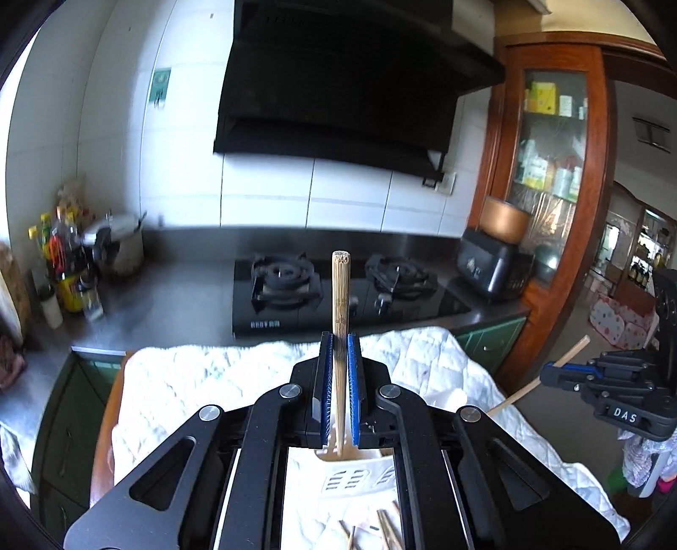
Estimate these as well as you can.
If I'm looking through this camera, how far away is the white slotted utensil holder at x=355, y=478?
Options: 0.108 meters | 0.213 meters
0.213 meters
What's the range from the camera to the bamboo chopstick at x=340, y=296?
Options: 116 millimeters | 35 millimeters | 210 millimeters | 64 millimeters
116 millimeters
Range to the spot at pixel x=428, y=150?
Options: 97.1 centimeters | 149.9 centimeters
97.1 centimeters
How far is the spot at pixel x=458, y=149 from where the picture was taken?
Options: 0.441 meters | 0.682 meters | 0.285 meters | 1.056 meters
1.056 meters
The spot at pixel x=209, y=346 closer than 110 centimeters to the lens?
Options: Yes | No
Yes
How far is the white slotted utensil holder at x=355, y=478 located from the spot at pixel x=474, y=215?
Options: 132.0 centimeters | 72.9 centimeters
132.0 centimeters
